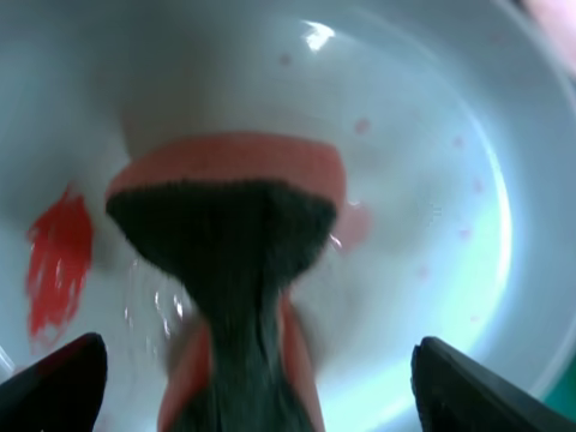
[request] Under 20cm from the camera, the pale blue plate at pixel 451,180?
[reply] Yep.
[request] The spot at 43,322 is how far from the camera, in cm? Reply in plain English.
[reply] Somewhere near 11.2cm.
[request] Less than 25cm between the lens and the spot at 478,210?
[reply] Yep.
